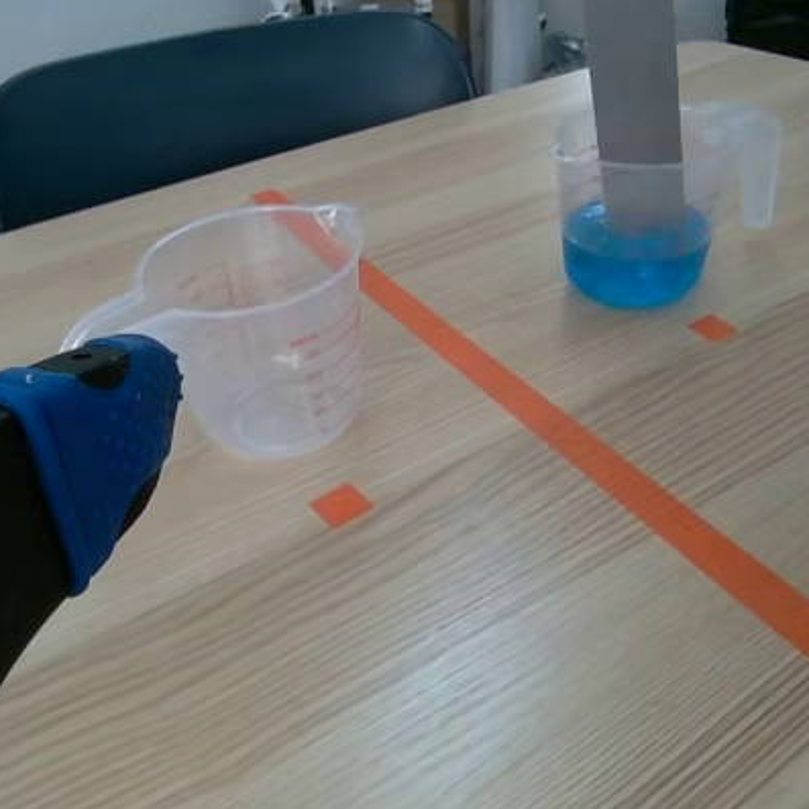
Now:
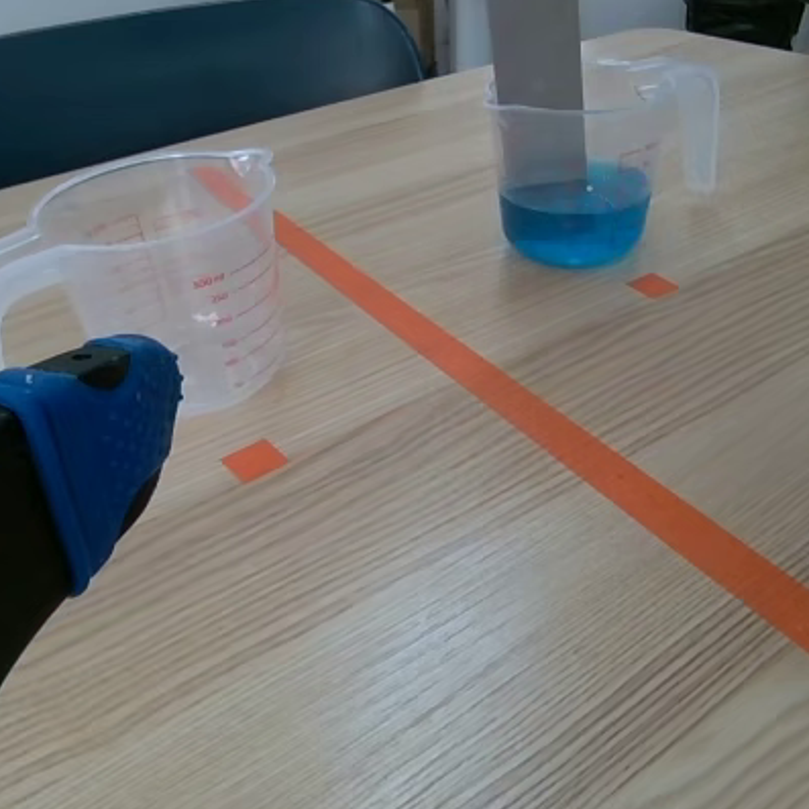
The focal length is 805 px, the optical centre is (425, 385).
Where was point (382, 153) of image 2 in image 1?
[439, 180]
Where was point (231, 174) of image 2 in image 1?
[318, 230]
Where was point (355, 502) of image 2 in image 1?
[439, 549]
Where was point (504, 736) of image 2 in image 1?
[591, 785]
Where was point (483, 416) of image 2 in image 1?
[556, 463]
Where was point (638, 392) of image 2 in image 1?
[703, 441]
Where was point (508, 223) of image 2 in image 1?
[571, 262]
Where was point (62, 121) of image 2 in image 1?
[127, 142]
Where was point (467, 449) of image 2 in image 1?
[542, 497]
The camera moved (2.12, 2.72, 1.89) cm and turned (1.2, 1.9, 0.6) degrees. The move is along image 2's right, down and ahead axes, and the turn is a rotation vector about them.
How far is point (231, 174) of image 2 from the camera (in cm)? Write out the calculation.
Match in image 1: (318, 230)
Lens distortion: small
With the camera's turn undone = (318, 230) rotated by (-1.2, -1.9, -0.6) degrees = (290, 248)
Shift in y = 248 − 174 = 74 px
Pixels from centre = 248 − 385 = -137 px
Depth = (focal length × move down − pixels from centre × move ahead) / shift = (805 × 2.72 − (-137) × 1.89) / 74 = (2189.6 − (-258.93)) / 74 = 2448.53 / 74 = 33.1 cm
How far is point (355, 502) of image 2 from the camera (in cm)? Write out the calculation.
Match in image 1: (439, 549)
Lens distortion: small
With the camera's turn undone = (439, 549) rotated by (-1.2, -1.9, -0.6) degrees = (414, 567)
Shift in y = 567 − 502 = 65 px
Pixels from centre = 567 − 385 = 182 px
Depth = (focal length × move down − pixels from centre × move ahead) / shift = (805 × 2.72 − 182 × 1.89) / 65 = (2189.6 − 343.98) / 65 = 1845.62 / 65 = 28.4 cm
